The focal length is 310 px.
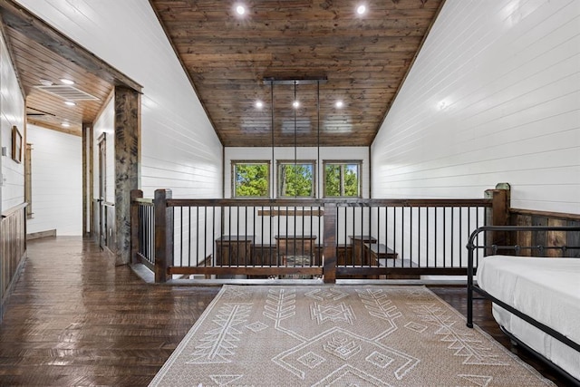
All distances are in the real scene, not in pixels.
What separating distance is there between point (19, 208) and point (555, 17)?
5614mm

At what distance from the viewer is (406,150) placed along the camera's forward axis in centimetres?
578

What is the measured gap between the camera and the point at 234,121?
7.34 m

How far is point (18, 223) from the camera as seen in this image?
153 inches

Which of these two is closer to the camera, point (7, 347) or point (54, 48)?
point (7, 347)

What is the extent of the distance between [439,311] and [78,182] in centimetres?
876

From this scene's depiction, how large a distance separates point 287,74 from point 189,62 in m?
1.74

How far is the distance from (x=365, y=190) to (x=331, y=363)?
280 inches

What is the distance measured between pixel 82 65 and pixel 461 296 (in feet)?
15.2

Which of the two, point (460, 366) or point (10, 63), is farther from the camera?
point (10, 63)

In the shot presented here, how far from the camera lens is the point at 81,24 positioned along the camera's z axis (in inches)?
125

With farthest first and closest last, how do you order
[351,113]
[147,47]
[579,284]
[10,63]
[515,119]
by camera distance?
[351,113]
[147,47]
[10,63]
[515,119]
[579,284]

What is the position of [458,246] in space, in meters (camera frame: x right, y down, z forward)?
(2.37, 0.74, 4.38)

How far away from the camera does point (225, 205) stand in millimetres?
3432

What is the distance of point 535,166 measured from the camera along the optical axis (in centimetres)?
275

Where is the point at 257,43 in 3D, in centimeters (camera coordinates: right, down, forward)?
(-53, -245, 509)

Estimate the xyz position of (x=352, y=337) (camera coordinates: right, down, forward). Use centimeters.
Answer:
(43, 100, 215)

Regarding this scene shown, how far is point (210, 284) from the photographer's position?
329 cm

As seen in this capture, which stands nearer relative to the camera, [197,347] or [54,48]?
[197,347]

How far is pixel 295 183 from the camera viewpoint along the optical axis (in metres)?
8.71

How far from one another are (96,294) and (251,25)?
4.17 meters

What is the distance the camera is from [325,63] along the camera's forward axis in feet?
18.0

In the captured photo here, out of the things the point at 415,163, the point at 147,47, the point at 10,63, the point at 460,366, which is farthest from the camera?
the point at 415,163
